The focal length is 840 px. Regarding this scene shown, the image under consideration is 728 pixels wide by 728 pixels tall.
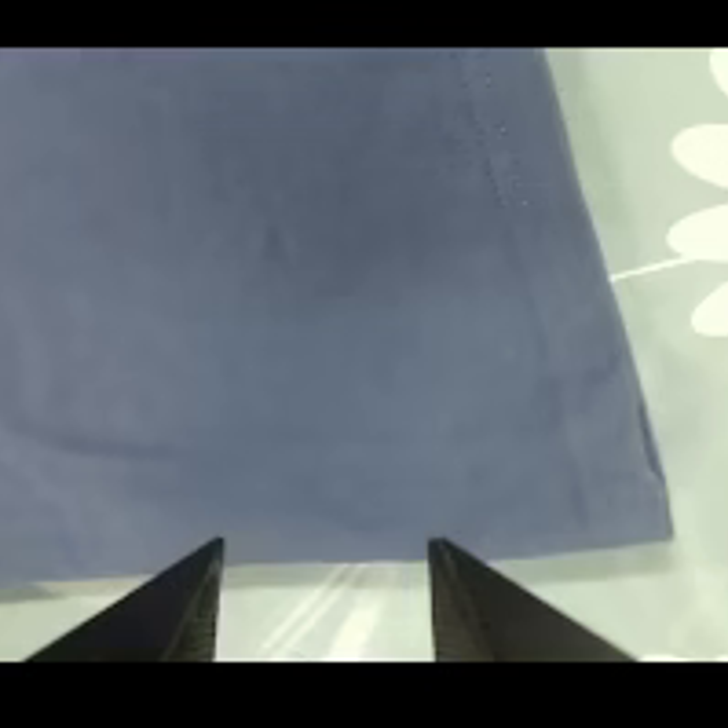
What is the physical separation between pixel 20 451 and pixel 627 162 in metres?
0.254

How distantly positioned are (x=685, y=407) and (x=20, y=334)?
9.33 inches

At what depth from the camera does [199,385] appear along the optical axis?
0.291 meters

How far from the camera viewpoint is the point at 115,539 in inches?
12.99

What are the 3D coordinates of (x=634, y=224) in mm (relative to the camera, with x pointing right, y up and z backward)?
(71, 37, -227)

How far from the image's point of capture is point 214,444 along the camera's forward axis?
29.5cm

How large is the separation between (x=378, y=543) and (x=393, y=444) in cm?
3.7

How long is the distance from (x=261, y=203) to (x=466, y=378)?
0.085 m

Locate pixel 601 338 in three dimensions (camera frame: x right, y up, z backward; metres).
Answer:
(0.066, 0.007, -0.237)

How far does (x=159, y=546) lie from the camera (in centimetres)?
31.8

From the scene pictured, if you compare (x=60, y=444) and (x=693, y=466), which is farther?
(x=60, y=444)

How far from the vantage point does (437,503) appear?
26.9 centimetres

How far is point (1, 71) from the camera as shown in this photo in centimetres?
29.1

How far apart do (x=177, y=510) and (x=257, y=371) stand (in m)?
0.068

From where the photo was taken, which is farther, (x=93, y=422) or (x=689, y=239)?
(x=93, y=422)

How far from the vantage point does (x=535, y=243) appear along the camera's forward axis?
23.7cm

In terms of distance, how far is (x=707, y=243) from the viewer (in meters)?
0.222

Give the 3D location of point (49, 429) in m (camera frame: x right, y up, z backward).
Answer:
(-0.125, -0.026, -0.328)

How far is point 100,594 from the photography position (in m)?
0.341
